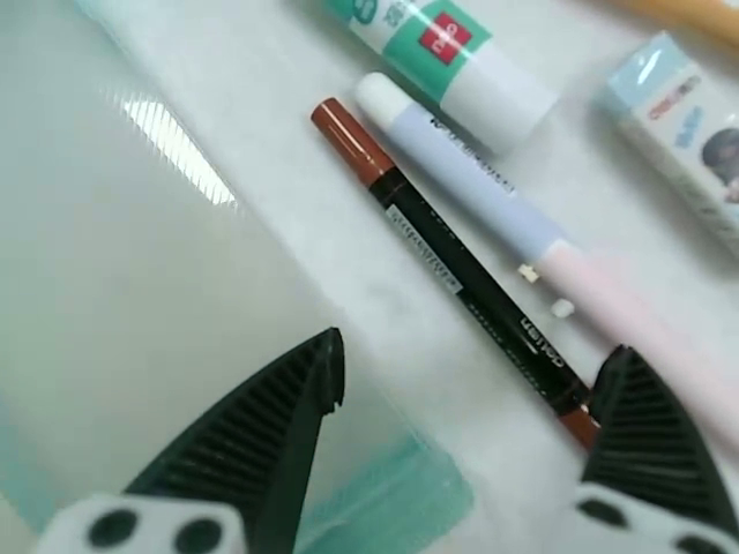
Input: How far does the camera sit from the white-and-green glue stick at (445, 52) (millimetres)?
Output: 135 mm.
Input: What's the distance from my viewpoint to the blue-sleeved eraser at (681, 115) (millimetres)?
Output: 127 mm.
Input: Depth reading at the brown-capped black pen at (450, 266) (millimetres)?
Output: 141 mm.
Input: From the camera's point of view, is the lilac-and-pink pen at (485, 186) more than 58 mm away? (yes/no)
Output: Yes.
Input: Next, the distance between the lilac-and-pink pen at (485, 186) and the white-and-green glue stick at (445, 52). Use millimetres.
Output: 36 mm.
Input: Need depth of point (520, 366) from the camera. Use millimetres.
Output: 140 mm.
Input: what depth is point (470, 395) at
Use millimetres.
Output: 149 mm.
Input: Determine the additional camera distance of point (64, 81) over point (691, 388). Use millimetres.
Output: 35 mm.
